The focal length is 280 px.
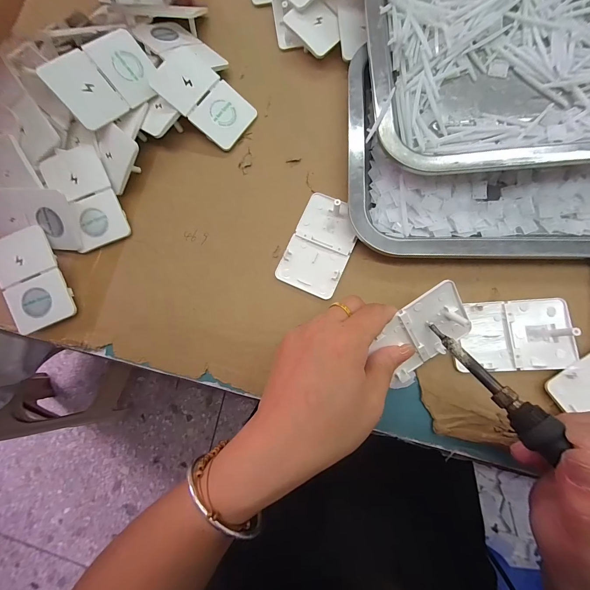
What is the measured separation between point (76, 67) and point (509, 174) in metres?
0.371

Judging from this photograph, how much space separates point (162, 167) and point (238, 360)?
0.665 ft

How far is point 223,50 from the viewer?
29.2cm

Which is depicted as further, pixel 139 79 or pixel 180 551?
pixel 139 79

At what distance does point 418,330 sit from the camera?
0.206 metres

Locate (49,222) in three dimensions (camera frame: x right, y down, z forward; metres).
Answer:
(-0.215, -0.063, 0.244)

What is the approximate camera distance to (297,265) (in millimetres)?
240

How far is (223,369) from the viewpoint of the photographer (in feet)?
0.754

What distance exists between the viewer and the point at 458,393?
8.29 inches

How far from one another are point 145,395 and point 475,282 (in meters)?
1.109

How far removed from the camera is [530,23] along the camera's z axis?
0.774 feet

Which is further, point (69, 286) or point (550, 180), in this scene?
point (69, 286)

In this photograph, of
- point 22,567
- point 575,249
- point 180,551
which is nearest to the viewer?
point 180,551

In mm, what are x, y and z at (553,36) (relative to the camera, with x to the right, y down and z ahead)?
(213, -214, 231)

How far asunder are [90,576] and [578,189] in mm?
455

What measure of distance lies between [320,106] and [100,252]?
24.9 centimetres

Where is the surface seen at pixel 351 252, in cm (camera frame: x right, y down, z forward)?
(4.8, -3.6, 23.8)

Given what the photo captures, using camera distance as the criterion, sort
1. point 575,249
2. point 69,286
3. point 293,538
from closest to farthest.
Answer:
point 575,249
point 69,286
point 293,538

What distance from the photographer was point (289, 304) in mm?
234

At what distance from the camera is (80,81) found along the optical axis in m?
0.233

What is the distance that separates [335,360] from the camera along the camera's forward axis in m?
0.158

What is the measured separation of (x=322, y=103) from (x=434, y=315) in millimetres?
225

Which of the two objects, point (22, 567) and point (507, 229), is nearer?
point (507, 229)
